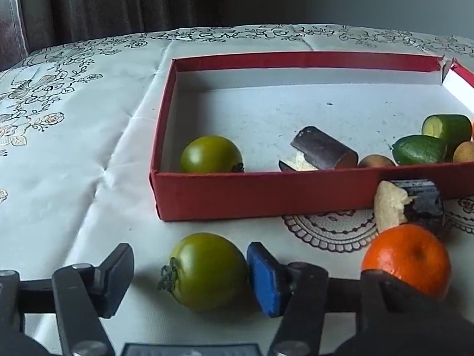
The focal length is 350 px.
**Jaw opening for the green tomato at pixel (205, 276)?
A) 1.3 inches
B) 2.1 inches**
A

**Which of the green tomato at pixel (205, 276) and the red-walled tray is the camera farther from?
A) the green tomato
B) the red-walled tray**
B

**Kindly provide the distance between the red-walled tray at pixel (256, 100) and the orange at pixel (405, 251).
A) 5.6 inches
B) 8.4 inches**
B

